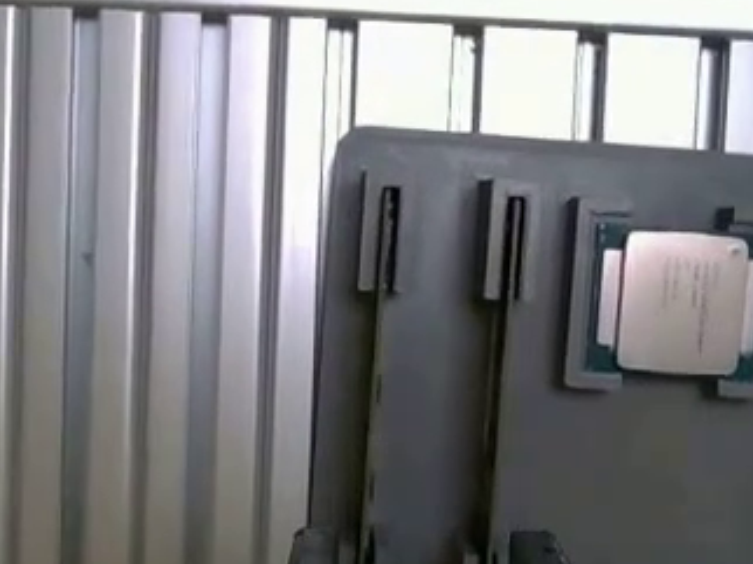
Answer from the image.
camera to the processor chip seen at (x=686, y=282) distance pls
(a) 274mm (b) 536mm
Answer:
a
the processor chip seen at (x=686, y=282), width
(a) 38mm (b) 22mm
Answer:
a
